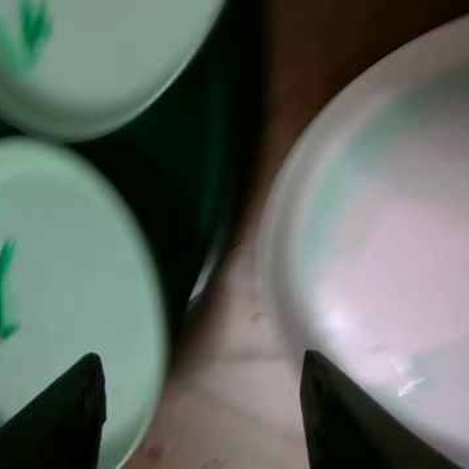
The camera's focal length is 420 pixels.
How far must I translate sideways so my jaws align with the white plate at (438, 253)? Answer: Roughly 96 mm right for the white plate at (438, 253).
Would the hand remain short of the white plate at (438, 253) following a 100 mm forward move along its axis? Answer: nope
